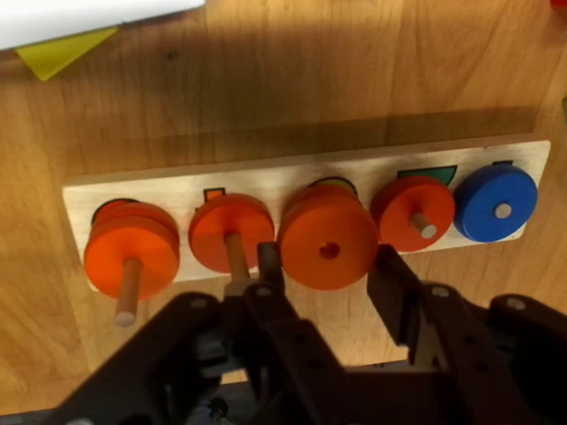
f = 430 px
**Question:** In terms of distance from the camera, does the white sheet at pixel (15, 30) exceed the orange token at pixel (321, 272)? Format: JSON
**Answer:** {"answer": false}

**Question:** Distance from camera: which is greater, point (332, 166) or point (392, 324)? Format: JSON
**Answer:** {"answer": "point (332, 166)"}

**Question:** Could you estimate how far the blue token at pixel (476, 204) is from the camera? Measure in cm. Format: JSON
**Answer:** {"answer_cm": 19.2}

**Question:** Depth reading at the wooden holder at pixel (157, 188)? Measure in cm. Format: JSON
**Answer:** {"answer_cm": 17.1}

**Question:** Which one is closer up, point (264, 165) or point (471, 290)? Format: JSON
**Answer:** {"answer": "point (264, 165)"}

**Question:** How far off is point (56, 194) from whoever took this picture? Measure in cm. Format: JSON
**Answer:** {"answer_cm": 17.7}

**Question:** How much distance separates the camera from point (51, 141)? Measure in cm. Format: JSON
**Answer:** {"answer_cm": 16.6}

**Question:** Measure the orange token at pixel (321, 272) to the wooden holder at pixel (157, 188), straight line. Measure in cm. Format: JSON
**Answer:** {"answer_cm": 7.2}

